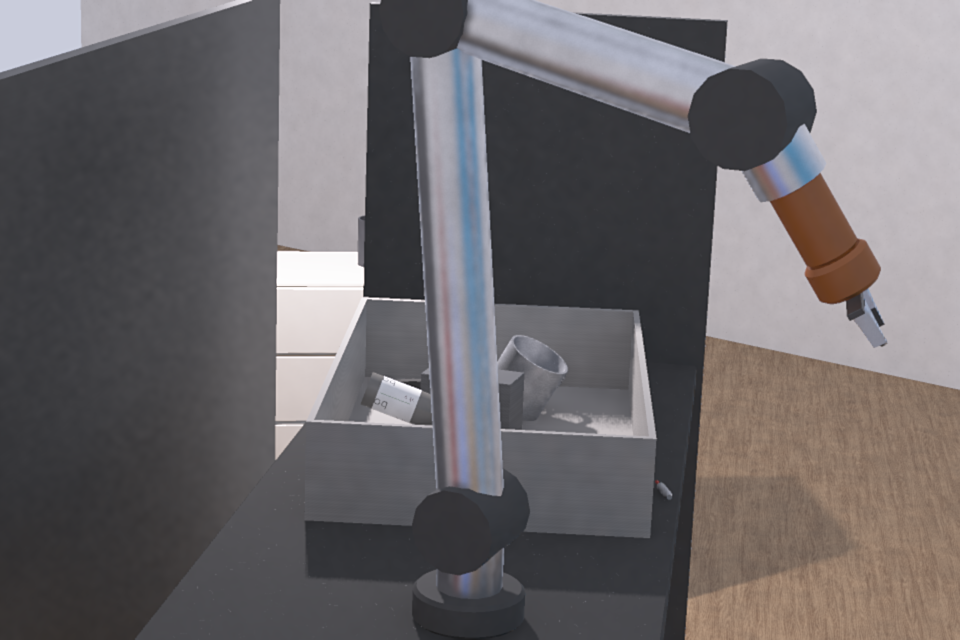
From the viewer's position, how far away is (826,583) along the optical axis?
4.040m

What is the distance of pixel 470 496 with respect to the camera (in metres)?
1.875

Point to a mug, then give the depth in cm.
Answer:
(535, 370), 255.3 cm

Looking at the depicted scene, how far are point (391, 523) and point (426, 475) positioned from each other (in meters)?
0.072

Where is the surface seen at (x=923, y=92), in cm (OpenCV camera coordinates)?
(126.1, -64.7, 542.4)

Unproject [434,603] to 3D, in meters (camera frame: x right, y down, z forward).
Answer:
(-0.045, 0.283, 1.905)

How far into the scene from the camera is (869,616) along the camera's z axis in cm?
387.7

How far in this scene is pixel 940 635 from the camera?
3.797m

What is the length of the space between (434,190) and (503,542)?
361 millimetres

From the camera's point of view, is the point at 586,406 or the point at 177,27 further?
the point at 586,406

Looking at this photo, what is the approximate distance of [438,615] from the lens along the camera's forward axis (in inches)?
74.88

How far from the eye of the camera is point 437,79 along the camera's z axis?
180.3 centimetres

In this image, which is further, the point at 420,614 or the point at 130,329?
the point at 130,329

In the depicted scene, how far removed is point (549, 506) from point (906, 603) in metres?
1.968

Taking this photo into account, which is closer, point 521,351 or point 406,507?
point 406,507

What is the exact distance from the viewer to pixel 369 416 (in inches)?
102.27

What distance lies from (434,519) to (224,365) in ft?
2.961

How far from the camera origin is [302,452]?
2.448 m
